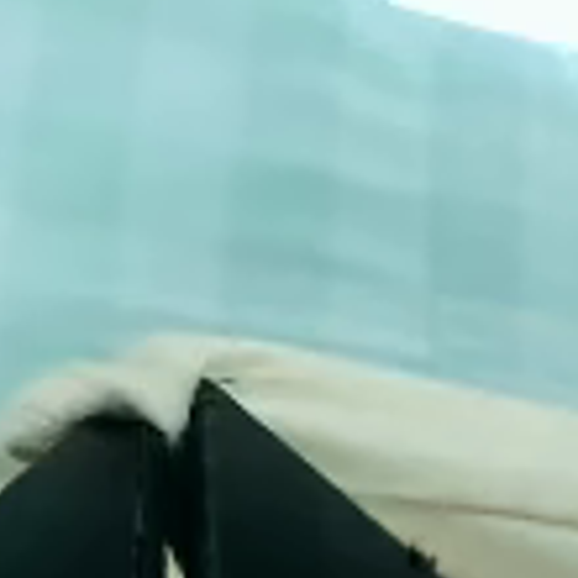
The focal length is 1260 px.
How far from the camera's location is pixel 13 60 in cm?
44.2

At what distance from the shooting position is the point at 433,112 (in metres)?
0.496

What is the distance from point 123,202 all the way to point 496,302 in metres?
0.145

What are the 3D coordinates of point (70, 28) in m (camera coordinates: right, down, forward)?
(-0.079, -0.095, 0.453)

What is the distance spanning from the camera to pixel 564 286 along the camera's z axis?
1.615 ft

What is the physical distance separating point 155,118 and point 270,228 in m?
0.058

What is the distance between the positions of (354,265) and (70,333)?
109mm

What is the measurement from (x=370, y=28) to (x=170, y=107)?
0.301ft

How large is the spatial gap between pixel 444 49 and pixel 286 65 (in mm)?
69

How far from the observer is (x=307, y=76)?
1.574 feet

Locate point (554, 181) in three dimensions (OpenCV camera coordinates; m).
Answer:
(0.104, -0.043, 0.505)

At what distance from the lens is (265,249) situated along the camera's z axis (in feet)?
1.495

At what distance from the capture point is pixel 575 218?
19.79 inches

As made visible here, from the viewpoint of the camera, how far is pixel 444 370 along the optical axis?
18.28 inches

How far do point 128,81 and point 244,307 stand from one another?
0.093 m

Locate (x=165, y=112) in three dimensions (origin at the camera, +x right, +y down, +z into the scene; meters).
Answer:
(-0.045, -0.064, 0.456)

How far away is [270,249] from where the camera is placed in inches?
17.96

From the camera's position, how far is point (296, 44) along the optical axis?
1.581 ft
